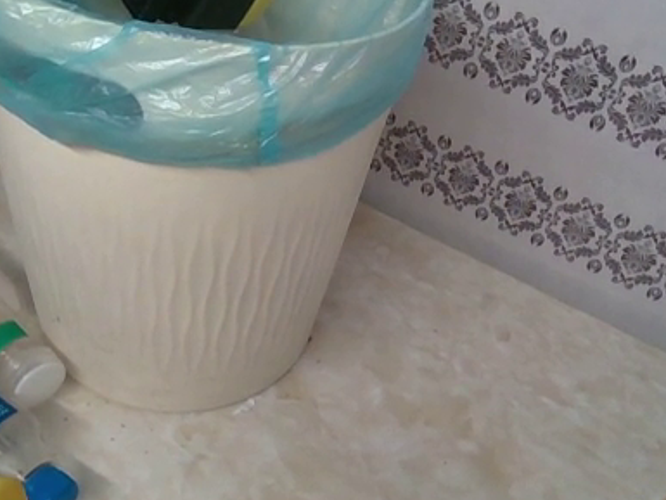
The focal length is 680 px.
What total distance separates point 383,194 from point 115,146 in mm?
433

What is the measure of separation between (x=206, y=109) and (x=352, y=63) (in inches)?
2.80

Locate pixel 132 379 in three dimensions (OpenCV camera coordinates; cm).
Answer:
(-13.3, 8.6, 45.4)

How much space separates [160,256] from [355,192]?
0.128 m

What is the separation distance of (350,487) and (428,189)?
1.065ft

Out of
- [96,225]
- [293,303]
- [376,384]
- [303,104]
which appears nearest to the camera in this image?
[303,104]

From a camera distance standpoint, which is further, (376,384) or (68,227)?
(376,384)

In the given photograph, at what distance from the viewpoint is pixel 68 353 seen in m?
0.465

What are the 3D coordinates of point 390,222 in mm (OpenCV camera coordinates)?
(59, -29, 704)

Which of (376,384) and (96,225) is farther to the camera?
(376,384)

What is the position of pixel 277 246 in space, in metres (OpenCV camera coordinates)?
(-0.032, -0.002, 0.392)

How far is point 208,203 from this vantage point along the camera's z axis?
1.135 ft

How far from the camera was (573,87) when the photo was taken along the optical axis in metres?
0.571

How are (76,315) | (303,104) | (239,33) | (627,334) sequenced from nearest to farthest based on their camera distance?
(303,104) < (76,315) < (239,33) < (627,334)

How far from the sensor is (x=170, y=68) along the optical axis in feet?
0.939

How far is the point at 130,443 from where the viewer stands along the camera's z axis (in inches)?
18.40

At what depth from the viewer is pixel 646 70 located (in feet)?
1.764

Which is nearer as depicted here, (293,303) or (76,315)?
(76,315)

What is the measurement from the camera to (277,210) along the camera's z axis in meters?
0.367

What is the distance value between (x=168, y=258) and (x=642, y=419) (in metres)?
0.430

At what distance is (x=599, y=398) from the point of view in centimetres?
57.9

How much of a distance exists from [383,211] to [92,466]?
396 mm

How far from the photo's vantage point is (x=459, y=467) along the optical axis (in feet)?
1.650
